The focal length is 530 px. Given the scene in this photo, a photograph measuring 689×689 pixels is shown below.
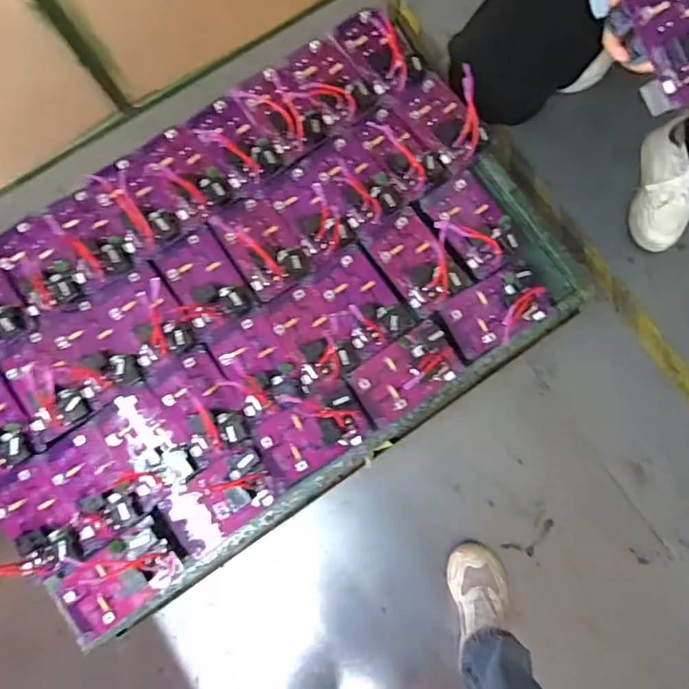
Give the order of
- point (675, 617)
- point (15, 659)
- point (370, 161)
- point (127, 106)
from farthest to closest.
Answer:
1. point (675, 617)
2. point (15, 659)
3. point (370, 161)
4. point (127, 106)

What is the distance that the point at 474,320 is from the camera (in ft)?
2.289

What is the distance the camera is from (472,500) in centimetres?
90.9

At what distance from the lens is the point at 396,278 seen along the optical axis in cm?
70.4

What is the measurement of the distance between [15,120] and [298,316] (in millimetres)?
381

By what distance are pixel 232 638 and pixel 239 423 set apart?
1.474ft

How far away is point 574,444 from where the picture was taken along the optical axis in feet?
3.091

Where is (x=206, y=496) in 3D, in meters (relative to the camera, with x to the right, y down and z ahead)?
(-0.170, 0.187, 0.651)

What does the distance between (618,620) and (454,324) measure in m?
0.605

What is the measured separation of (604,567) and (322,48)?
0.938m

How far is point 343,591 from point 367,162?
68.4 cm

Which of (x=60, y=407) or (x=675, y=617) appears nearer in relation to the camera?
(x=60, y=407)

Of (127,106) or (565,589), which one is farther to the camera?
(565,589)

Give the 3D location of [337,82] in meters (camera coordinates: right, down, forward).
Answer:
(-0.010, -0.365, 0.734)

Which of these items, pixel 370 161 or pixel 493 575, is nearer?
pixel 370 161

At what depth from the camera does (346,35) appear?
752 mm

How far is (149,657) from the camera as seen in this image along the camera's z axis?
0.848 meters

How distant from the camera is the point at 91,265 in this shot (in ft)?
2.204

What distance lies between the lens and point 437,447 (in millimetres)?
918

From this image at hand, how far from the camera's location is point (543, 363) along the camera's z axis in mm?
941

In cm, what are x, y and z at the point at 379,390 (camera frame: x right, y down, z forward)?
(4.4, 5.8, 67.6)

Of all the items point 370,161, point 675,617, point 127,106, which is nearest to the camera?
point 127,106

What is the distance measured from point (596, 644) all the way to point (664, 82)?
2.747 ft
